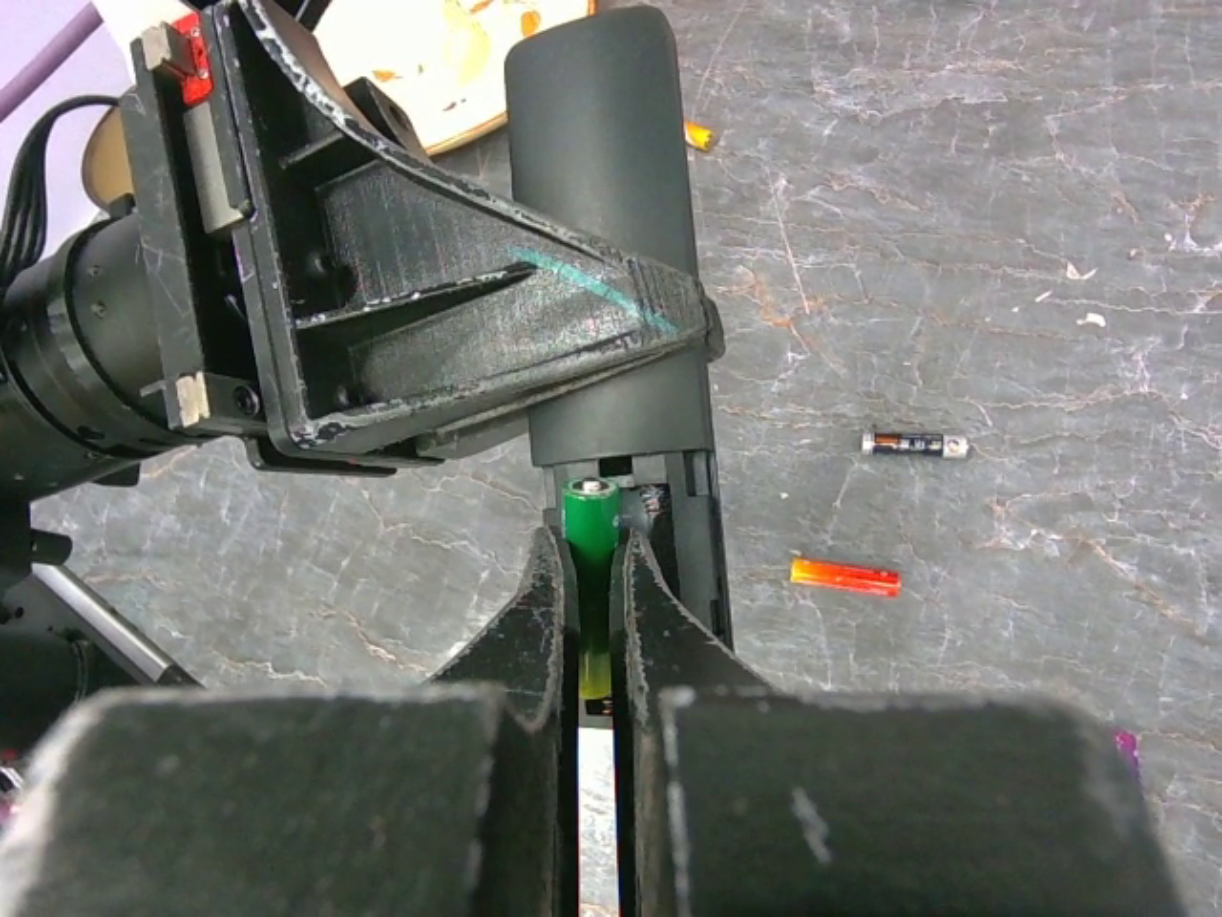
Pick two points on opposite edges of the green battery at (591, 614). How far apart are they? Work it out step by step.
Real span: about 4.0 cm
Endpoints: (591, 478), (591, 698)
Span in the image = 698 - 478 = 220 px
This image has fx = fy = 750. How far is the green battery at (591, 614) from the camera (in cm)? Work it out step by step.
Distance = focal length * real span / span in the image = 750 * 4.0 / 220 = 13.6 cm
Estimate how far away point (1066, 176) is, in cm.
34.9
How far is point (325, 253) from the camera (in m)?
0.16
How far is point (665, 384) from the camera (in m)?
0.15
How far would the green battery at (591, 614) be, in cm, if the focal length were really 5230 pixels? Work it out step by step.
Distance = focal length * real span / span in the image = 5230 * 4.0 / 220 = 95.1 cm
